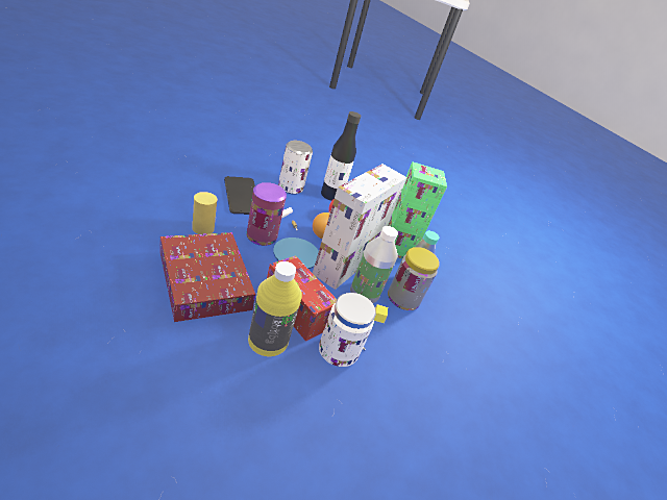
<question>From the camera, how far is the box at [356, 222]? I need it in centimeters. Just the number.</question>
<answer>77.7</answer>
<question>Of the jar at [413, 278] and the bottle at [275, 311], which lies nearer to the camera?</question>
<answer>bottle</answer>
<question>How far is point [169, 198] from where the picture was taken? I need it in centimeters. Just the number.</question>
<answer>97.8</answer>
<question>From the box at [356, 222], how far is the bottle at [275, 311]? I need it in centimeters. Just the number.</question>
<answer>22.9</answer>
<question>How far away from the viewer does point [356, 119] sit? I need it in centimeters. Just the number.</question>
<answer>101.2</answer>
<question>I'd like the distance from the camera to point [246, 183]. I need it in centimeters. Just the number.</question>
<answer>108.4</answer>
